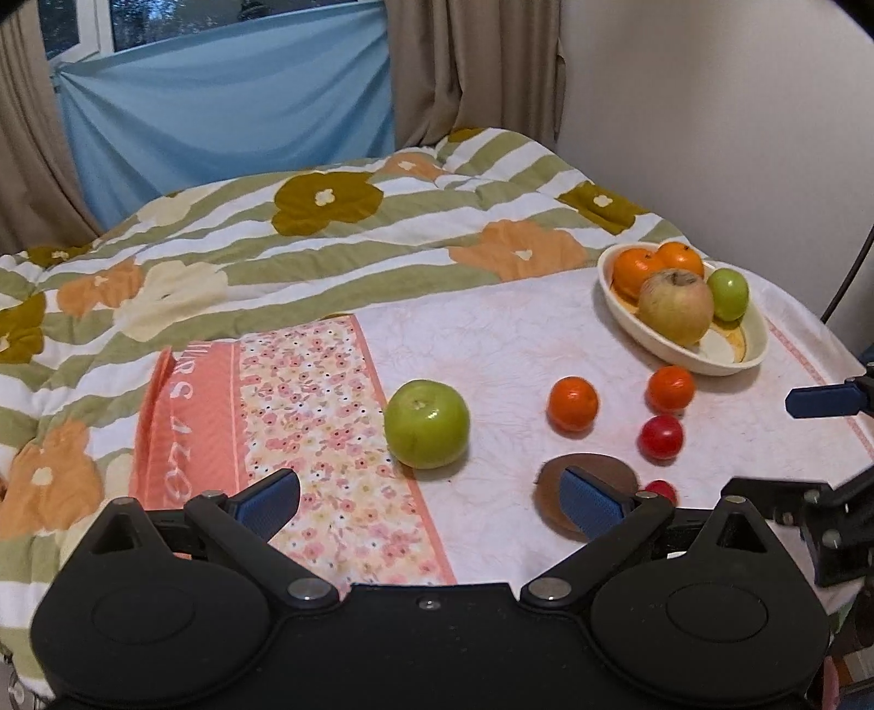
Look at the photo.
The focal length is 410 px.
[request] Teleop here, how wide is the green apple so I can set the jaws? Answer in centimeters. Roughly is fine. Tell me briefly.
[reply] Around 5 centimetres, I'd say.
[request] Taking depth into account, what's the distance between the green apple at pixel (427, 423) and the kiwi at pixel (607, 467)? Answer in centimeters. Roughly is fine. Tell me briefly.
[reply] Best guess: 11 centimetres.
